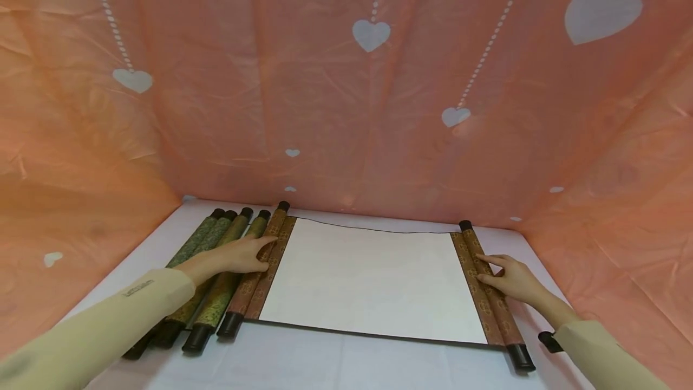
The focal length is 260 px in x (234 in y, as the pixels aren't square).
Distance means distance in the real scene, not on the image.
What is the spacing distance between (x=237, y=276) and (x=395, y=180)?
432mm

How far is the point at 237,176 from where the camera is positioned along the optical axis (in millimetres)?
663

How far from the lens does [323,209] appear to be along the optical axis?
76.2 cm

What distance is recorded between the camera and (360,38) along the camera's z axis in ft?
1.339

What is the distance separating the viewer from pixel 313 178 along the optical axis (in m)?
0.645

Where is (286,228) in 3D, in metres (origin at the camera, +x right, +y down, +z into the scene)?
(-0.164, 0.099, 0.661)

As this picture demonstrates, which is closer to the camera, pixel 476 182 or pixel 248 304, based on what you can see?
pixel 248 304

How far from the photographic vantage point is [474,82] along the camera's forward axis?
1.546 feet

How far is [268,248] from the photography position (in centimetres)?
59.6

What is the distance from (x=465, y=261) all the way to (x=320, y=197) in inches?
16.16

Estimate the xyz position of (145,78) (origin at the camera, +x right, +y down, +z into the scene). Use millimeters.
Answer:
(-372, -234, 467)

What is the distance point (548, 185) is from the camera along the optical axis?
0.592 m

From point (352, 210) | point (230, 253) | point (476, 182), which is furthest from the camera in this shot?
point (352, 210)

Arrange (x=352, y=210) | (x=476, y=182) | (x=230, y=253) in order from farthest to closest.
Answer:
(x=352, y=210) > (x=476, y=182) > (x=230, y=253)

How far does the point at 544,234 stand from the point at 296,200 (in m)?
0.685

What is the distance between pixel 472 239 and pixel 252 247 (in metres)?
0.530

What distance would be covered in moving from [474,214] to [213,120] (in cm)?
72.8

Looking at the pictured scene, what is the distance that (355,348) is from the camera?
46.1 centimetres

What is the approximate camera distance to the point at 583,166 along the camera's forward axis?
1.723 feet

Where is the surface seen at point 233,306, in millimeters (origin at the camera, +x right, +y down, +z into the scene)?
(-213, 230, 469)

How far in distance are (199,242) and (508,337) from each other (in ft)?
2.200

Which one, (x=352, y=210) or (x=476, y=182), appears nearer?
(x=476, y=182)
